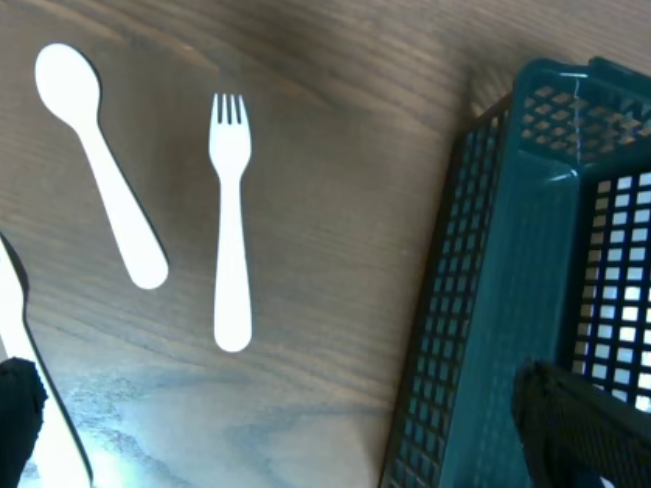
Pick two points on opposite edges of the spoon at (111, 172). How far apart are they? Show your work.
True size ≈ 16.0 cm
Endpoints: (48, 45), (164, 279)
Size in the image = sqrt((164 - 48)^2 + (279 - 45)^2) = 261 px
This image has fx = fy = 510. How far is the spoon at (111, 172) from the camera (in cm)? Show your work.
Depth = focal length * true size / size in the image = 510 * 16.0 / 261 = 31.3 cm
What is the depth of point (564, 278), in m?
0.348
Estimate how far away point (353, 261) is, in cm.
32.5
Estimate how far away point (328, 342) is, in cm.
31.5
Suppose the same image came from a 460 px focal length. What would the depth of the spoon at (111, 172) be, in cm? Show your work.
Depth = focal length * true size / size in the image = 460 * 16.0 / 261 = 28.2 cm
